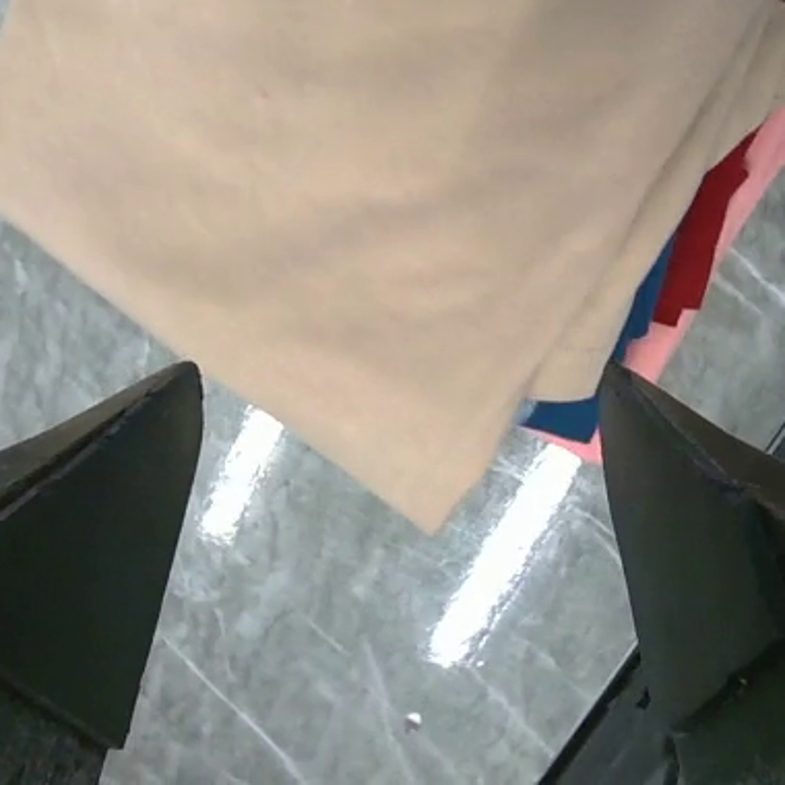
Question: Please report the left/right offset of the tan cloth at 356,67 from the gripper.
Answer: Maybe 1.7 cm left.

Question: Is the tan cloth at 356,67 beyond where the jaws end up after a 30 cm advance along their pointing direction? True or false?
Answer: false

